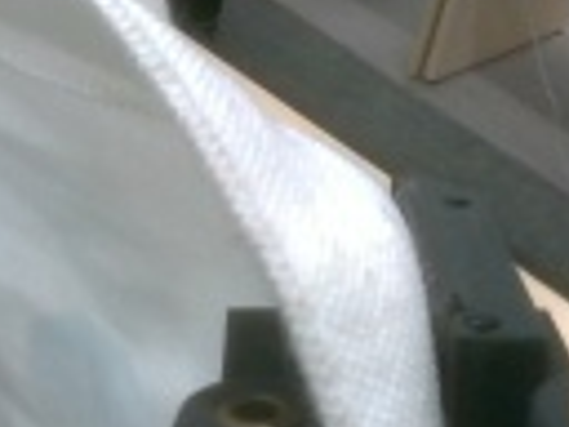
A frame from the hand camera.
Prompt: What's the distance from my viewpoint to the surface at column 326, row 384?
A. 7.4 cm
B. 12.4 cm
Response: A

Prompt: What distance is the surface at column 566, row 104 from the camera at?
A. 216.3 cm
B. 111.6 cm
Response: A

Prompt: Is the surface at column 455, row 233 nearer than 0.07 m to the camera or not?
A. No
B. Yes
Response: A

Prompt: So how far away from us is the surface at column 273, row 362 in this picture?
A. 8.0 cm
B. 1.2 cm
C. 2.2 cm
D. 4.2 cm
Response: A

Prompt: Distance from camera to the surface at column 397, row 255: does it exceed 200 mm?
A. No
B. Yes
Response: A

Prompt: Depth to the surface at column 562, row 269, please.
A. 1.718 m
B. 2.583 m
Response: A

